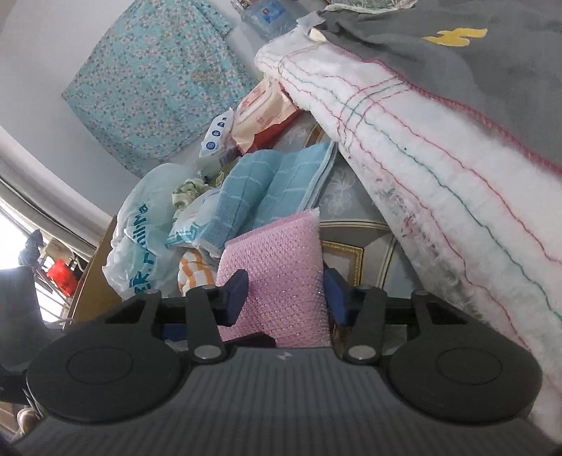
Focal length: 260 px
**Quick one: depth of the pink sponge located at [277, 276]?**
Looks like 5.2in.

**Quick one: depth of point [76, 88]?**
Looks like 52.5in.

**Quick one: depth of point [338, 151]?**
Looks like 9.3in.

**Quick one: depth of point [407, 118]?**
Looks like 5.1in.

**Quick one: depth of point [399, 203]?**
Looks like 5.1in.

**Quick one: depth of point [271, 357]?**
Looks like 2.1in.

